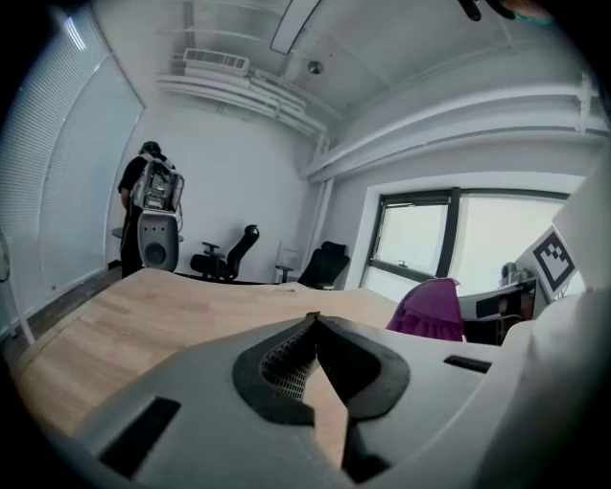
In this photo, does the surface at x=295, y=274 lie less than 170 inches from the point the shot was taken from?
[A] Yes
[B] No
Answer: [A]
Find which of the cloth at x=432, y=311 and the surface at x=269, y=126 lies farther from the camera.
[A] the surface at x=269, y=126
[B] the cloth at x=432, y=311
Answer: [A]
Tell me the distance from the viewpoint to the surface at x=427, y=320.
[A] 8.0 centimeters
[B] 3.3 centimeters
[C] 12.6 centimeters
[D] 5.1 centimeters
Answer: [C]
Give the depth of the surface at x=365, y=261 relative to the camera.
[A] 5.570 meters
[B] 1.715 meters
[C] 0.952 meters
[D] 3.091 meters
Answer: [B]
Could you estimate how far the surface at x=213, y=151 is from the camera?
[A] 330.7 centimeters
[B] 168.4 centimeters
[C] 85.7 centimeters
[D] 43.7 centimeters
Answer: [B]
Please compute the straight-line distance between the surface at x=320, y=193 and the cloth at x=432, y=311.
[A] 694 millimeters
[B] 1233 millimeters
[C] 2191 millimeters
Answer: [C]
